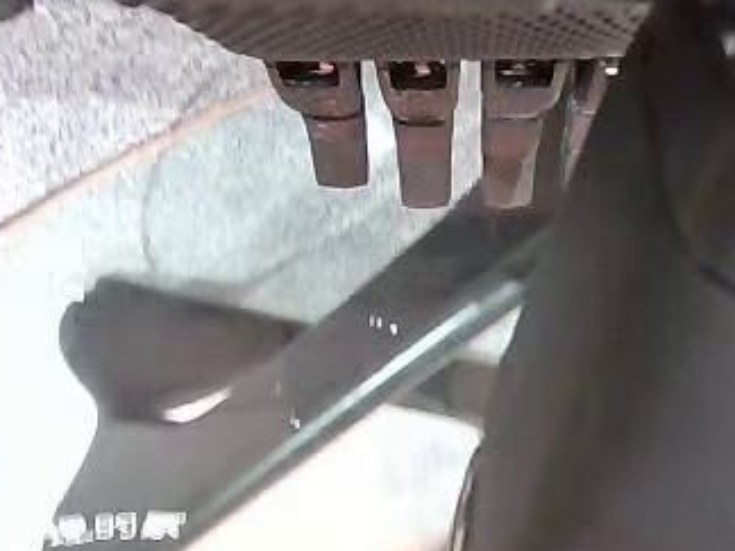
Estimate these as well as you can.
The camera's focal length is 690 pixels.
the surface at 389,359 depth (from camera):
0.486 m.
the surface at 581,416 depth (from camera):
0.071 m.
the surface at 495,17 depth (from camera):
0.081 m.
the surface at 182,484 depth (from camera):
0.552 m.
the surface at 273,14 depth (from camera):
0.087 m.
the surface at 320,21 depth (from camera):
0.090 m.
